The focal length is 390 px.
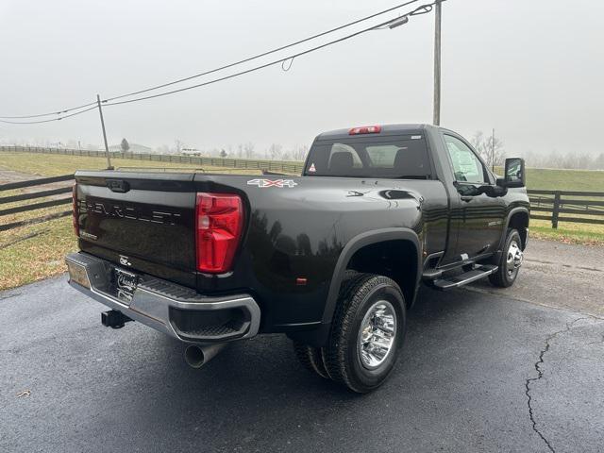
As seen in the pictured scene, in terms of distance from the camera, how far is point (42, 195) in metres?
9.52

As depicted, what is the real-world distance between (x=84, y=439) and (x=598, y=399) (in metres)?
3.46

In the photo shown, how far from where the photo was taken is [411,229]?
122 inches

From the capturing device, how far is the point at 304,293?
2.39 metres

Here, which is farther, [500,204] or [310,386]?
[500,204]

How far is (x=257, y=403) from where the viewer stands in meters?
2.73

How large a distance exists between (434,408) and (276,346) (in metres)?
1.49

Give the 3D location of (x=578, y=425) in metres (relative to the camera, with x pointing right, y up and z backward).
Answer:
(1.77, -1.27, -2.49)

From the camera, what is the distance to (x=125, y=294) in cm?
273

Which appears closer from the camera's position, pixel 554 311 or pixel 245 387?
pixel 245 387

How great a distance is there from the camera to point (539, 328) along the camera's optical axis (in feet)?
13.2

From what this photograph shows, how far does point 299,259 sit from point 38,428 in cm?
199

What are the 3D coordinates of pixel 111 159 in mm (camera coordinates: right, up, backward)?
(-21736, 7605, -44625)

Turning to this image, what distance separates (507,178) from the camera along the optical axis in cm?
437

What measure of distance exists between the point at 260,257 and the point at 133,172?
108cm

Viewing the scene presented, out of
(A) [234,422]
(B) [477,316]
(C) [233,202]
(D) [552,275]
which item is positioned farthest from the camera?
(D) [552,275]

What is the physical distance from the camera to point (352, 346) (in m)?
2.65

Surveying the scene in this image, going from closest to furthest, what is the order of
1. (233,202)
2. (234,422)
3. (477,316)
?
(233,202) < (234,422) < (477,316)

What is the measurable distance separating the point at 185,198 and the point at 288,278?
75cm

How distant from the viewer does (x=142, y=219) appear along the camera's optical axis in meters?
2.48

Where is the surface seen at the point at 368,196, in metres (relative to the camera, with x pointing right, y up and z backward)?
(0.48, 0.21, -2.81)

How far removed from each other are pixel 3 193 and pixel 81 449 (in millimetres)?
16142

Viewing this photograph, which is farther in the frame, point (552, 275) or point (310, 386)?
point (552, 275)
